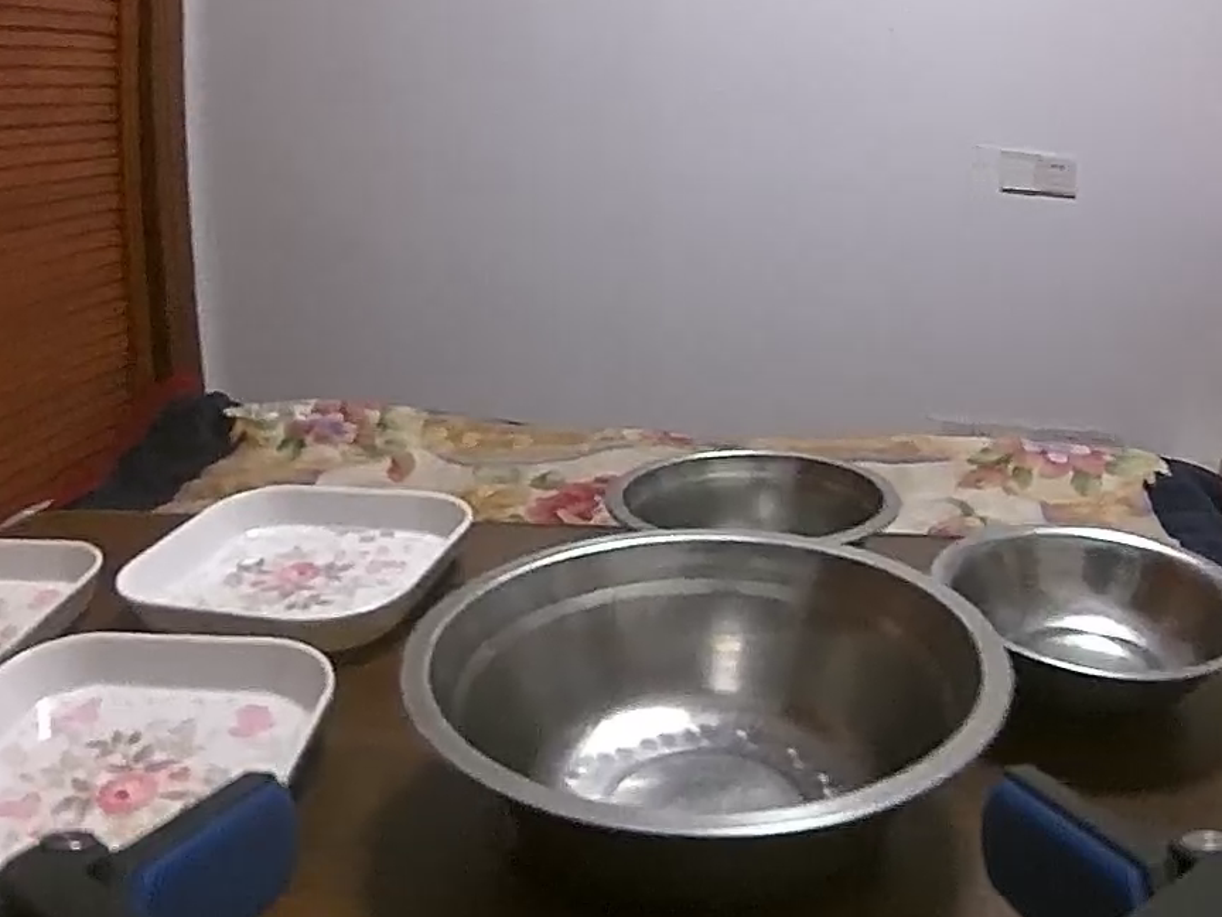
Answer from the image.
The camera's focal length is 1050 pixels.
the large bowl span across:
14.8 cm.
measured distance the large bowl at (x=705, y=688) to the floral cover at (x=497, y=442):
120.4 cm.
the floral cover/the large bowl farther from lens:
The floral cover.
